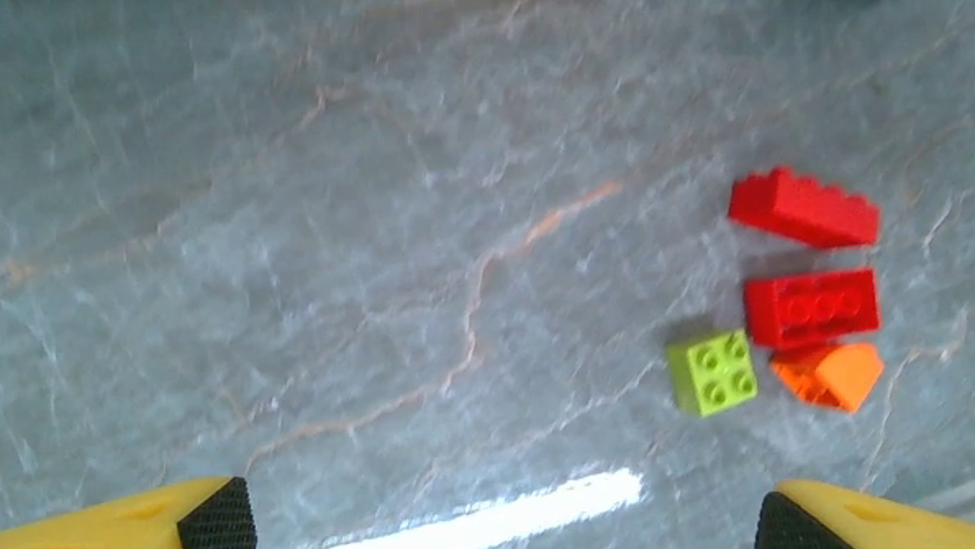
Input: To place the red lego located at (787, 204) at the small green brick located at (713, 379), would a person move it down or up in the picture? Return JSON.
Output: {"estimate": "down"}
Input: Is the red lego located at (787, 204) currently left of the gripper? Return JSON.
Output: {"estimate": false}
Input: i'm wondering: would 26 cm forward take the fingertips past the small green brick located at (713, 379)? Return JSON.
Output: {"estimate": true}
